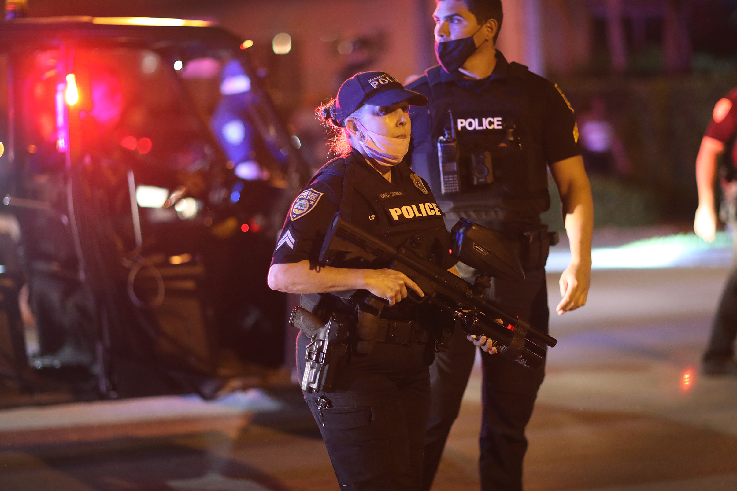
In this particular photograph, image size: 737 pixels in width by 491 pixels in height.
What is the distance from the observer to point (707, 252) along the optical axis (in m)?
24.5

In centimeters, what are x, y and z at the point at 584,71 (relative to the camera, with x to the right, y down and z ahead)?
(406, -326, 3998)

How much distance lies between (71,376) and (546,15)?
33.0 meters

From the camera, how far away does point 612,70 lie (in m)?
39.8

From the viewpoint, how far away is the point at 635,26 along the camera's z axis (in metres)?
47.3

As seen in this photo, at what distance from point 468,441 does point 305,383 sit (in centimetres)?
507

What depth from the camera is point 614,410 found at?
12.0 m

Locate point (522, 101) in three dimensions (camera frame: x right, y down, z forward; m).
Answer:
(0.54, -0.51, 7.53)

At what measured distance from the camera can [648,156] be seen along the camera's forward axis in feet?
108

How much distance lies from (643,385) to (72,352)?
382cm

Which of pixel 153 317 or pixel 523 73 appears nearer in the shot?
pixel 523 73

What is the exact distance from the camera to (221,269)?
451 inches

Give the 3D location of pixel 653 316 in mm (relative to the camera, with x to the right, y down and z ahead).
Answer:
(2363, 587, 17661)

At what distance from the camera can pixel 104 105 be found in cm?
1302

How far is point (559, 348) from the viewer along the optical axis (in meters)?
15.5

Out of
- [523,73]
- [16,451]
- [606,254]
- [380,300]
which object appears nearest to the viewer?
[380,300]

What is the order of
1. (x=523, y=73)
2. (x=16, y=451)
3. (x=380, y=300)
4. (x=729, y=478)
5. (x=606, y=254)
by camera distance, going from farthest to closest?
(x=606, y=254) > (x=16, y=451) > (x=729, y=478) > (x=523, y=73) > (x=380, y=300)

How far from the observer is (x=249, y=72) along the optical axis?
1088 cm

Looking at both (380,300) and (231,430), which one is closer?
(380,300)

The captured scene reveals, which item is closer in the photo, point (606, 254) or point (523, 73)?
point (523, 73)

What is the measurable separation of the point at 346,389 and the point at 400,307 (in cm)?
30

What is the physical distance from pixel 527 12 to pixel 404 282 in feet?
77.8

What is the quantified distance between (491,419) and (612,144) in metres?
25.9
